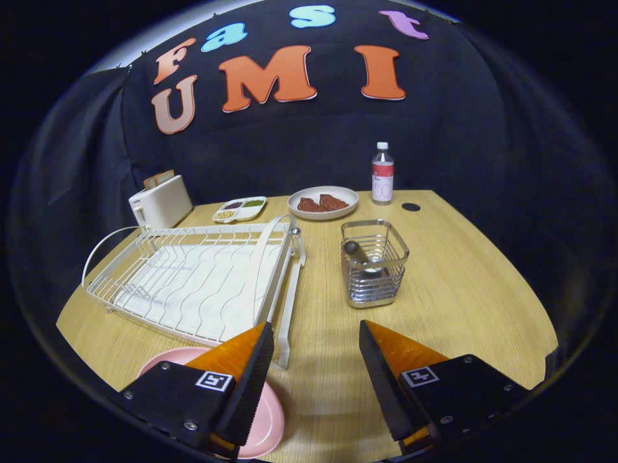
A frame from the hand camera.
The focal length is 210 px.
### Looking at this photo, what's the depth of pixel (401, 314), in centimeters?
23.7cm

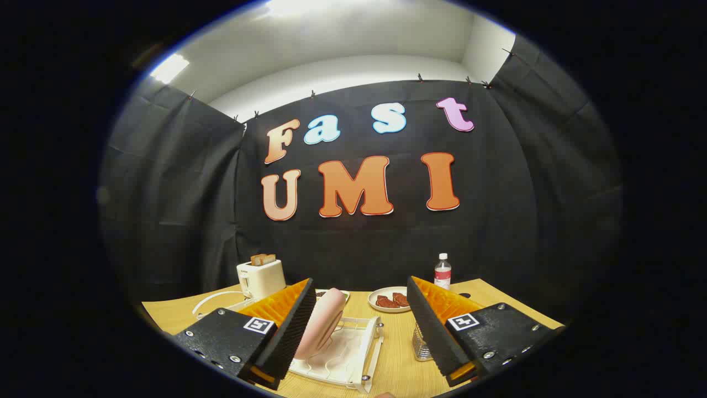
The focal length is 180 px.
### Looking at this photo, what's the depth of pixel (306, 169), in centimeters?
89.2cm

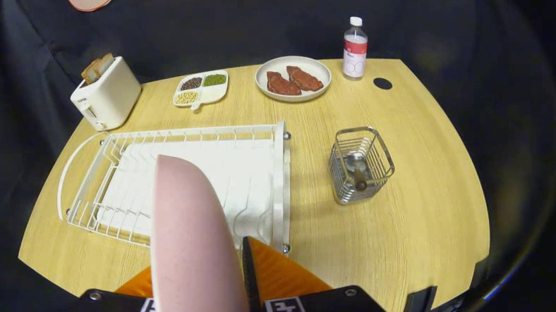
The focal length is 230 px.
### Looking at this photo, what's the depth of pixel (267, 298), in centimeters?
8.1cm

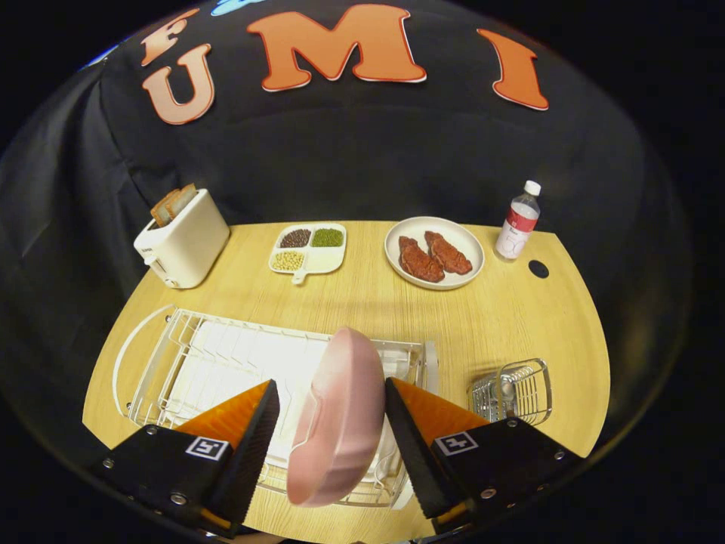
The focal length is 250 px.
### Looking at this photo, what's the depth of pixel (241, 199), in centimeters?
60.4cm

